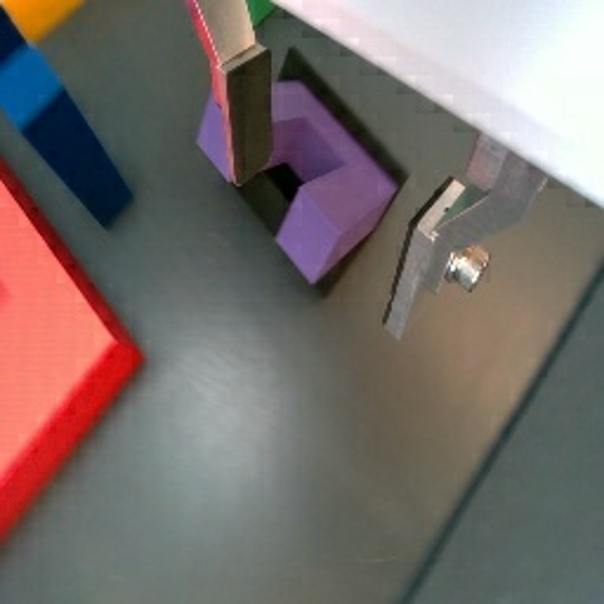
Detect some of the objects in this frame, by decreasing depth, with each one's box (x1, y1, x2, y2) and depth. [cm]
1. purple U-shaped block: [198, 83, 396, 283]; 21.9 cm
2. red block: [0, 163, 142, 540]; 21.9 cm
3. blue block: [24, 92, 132, 226]; 21.5 cm
4. blue block: [0, 45, 64, 130]; 20.0 cm

